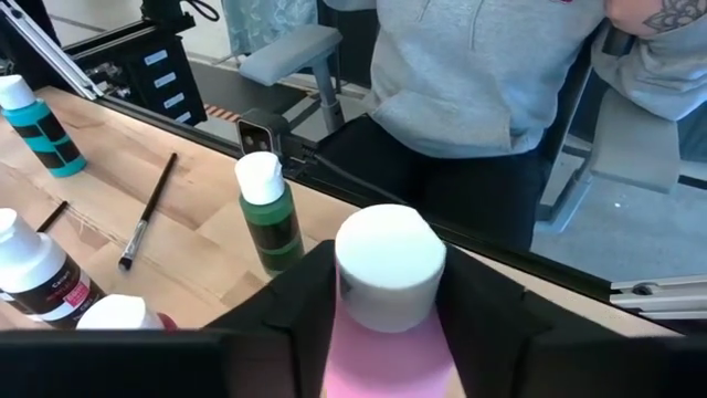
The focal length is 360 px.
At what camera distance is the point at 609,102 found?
54.4 centimetres

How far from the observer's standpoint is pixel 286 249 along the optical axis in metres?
0.25

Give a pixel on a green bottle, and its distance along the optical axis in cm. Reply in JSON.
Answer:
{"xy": [271, 210], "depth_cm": 22.5}

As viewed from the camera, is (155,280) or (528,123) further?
(528,123)

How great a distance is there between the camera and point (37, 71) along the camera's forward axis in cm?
51.5

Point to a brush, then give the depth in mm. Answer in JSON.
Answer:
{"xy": [149, 210], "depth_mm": 332}

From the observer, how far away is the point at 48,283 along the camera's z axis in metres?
0.21

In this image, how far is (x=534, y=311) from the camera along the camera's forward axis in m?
0.06

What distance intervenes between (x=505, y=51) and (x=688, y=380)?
1.795 ft

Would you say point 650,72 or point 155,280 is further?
point 650,72

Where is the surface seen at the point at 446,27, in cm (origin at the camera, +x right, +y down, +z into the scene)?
(13.0, -24.9, 50.8)

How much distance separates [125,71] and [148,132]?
274 mm

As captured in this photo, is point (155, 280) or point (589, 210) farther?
point (589, 210)

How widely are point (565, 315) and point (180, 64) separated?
78.2 centimetres

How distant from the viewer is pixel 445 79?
22.04 inches

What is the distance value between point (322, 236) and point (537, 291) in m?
0.17

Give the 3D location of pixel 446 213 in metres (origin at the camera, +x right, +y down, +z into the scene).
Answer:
(0.151, 0.020, 0.593)

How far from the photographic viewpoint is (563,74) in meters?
0.54

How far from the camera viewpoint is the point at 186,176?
369 mm

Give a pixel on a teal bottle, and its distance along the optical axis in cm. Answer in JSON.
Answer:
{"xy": [33, 123], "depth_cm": 33.4}
